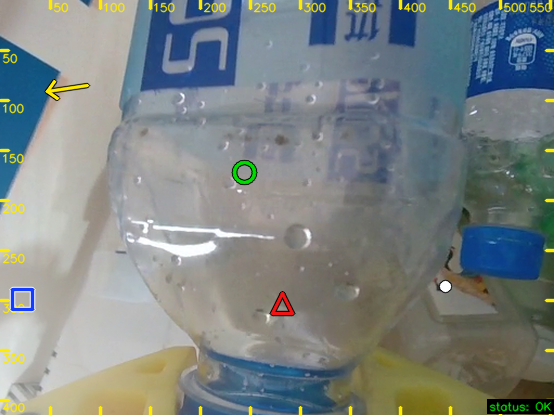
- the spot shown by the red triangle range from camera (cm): 6.8
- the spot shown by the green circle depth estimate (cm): 7.2
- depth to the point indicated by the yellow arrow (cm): 61.0
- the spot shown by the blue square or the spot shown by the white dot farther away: spot shown by the blue square
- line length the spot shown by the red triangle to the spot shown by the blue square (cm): 72.6
